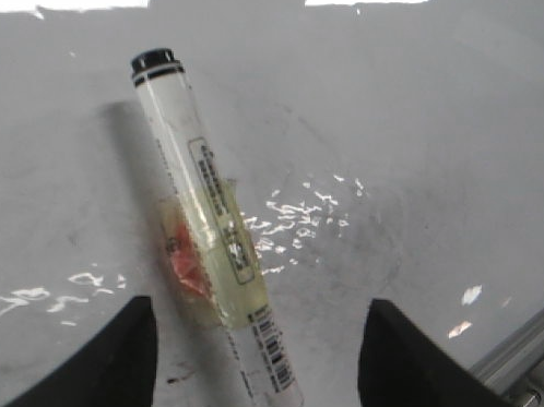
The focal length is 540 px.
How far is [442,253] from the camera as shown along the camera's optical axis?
0.257 metres

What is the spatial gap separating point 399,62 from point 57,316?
20.3 centimetres

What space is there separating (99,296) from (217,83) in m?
0.082

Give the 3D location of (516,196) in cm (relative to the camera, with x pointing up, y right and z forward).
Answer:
(0.4, 14.5, 32.5)

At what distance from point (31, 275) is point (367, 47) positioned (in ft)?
0.601

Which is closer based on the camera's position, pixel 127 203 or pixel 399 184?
pixel 127 203

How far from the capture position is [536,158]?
13.90 inches

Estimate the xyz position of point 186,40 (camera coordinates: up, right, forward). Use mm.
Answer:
(55, -29, 181)

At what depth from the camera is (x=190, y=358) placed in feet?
0.528

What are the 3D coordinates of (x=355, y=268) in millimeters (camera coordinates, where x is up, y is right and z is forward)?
(-25, 32, 211)

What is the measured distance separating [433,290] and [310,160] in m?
0.087

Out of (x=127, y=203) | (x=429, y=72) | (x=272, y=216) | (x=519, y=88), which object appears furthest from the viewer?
(x=519, y=88)

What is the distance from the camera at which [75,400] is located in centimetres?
7.4

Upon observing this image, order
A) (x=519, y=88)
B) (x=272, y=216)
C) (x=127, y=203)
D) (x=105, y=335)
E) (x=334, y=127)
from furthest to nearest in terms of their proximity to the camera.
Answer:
(x=519, y=88) > (x=334, y=127) > (x=272, y=216) > (x=127, y=203) > (x=105, y=335)

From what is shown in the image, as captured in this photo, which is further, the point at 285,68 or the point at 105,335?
the point at 285,68

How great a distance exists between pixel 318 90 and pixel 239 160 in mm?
58

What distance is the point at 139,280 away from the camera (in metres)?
0.155

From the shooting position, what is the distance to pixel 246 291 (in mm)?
157

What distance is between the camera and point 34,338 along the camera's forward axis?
0.445ft

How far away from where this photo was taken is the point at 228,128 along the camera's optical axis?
7.30 inches

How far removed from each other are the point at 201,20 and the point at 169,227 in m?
0.076

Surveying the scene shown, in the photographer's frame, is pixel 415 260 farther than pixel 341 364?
Yes

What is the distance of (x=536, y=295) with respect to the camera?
0.319m
